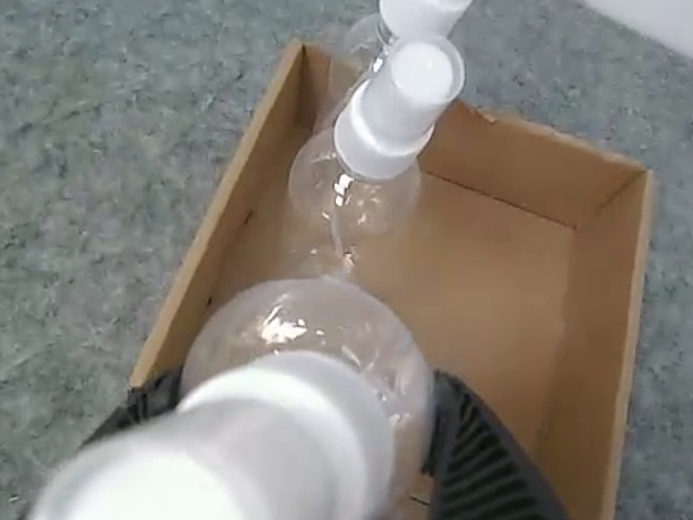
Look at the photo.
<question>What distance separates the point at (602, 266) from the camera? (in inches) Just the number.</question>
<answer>11.3</answer>
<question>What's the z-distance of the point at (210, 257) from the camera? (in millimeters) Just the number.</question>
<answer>244</answer>
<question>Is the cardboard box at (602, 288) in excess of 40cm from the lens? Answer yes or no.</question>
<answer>no</answer>
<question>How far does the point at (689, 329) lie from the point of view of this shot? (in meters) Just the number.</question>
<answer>0.317</answer>
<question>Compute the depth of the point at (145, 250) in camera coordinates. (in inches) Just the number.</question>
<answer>11.1</answer>
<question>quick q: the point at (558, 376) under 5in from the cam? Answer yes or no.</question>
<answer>no</answer>
